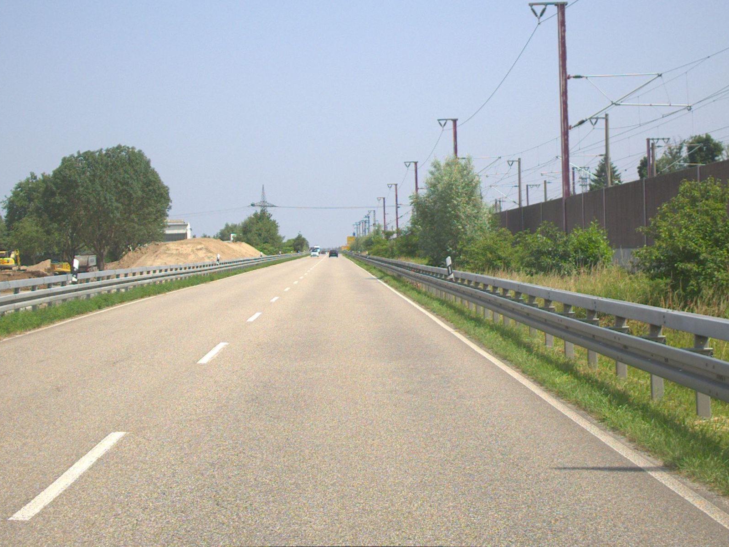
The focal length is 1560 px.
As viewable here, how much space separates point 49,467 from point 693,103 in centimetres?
5963

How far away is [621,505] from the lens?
9370mm

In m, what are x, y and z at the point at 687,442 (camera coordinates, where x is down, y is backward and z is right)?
(1.23, -11.52, 2.38)

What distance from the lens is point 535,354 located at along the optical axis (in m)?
20.9

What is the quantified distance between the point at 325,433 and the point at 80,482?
124 inches

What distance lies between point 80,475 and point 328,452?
2.15 meters

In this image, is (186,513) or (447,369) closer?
(186,513)

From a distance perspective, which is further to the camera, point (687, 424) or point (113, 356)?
point (113, 356)

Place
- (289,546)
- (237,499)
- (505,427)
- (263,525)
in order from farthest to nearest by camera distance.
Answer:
(505,427)
(237,499)
(263,525)
(289,546)

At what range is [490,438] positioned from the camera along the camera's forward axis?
12619 millimetres

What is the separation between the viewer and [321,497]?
9.62 meters

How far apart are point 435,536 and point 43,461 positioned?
3.92m

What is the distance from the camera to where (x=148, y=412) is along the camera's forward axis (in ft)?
47.2

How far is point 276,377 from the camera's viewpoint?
18.4 meters

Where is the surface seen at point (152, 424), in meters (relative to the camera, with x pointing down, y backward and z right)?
(1.30, -13.53, -1.84)

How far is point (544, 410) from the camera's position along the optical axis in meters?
15.0

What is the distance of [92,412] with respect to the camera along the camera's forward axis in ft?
47.4

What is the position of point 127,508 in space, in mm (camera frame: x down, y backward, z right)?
(1367, -9150, -1388)

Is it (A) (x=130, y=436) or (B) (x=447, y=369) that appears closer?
(A) (x=130, y=436)

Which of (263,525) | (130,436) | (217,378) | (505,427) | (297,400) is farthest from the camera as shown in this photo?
(217,378)

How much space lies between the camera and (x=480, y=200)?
248 ft

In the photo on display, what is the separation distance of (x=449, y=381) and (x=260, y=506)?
877 centimetres

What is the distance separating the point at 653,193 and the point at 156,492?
1693 inches
